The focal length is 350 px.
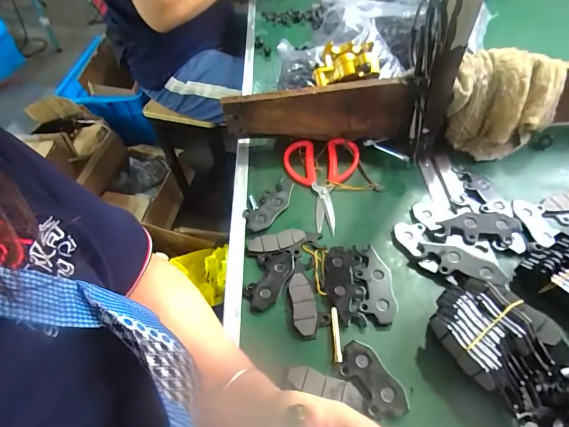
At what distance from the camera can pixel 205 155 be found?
147.8 cm

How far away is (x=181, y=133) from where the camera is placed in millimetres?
1491

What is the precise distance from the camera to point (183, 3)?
2.295 feet

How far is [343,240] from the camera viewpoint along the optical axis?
430mm

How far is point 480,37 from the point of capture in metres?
0.633

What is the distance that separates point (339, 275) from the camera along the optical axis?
401 mm

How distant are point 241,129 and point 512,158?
0.395 metres

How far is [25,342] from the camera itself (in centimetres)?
15.9

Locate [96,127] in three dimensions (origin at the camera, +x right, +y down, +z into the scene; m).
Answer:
(-0.811, -0.374, 1.508)

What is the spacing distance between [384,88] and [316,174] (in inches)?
5.82

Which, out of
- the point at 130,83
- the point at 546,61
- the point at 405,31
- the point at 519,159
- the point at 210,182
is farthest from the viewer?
the point at 130,83

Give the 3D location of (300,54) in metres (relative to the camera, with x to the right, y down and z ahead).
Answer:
(0.027, -0.270, 0.592)

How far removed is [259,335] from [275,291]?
0.168 feet

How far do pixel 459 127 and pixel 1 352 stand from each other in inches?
20.22

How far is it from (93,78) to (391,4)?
1447 millimetres

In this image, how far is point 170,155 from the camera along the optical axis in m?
1.479

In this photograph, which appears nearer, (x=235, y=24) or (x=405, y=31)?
(x=405, y=31)

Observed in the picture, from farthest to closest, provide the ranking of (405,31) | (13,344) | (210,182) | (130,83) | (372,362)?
(130,83) → (210,182) → (405,31) → (372,362) → (13,344)

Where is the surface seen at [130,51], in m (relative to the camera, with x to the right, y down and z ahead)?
(-0.416, -0.438, 0.946)

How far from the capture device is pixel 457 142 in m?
0.494

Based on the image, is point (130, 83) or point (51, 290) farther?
point (130, 83)

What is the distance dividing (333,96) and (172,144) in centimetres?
116.6
